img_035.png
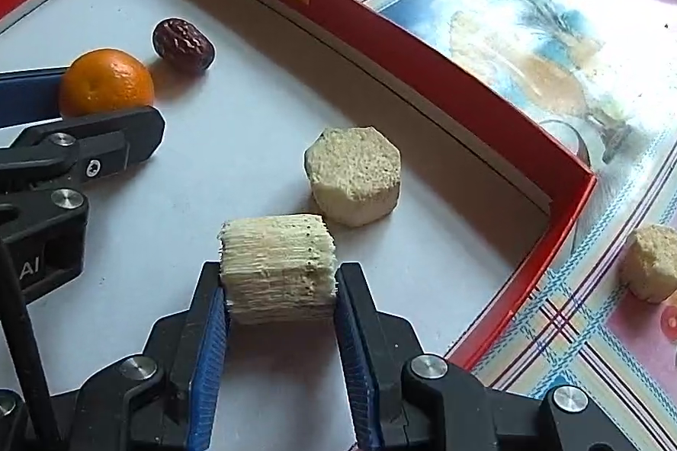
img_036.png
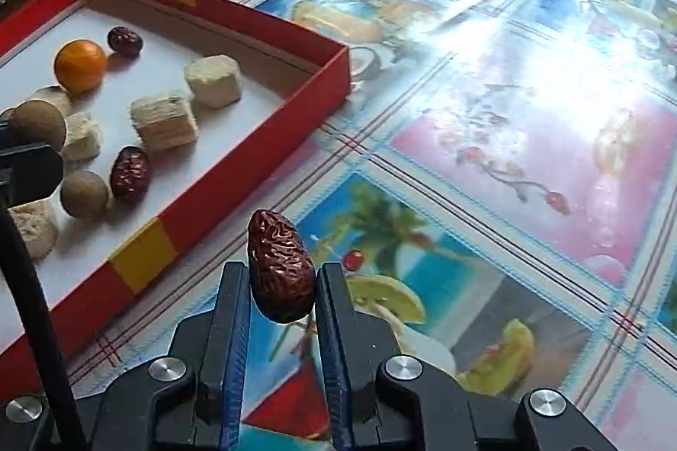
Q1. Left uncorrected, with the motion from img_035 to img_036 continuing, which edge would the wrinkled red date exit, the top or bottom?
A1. bottom

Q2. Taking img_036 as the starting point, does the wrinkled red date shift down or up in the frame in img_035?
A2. up

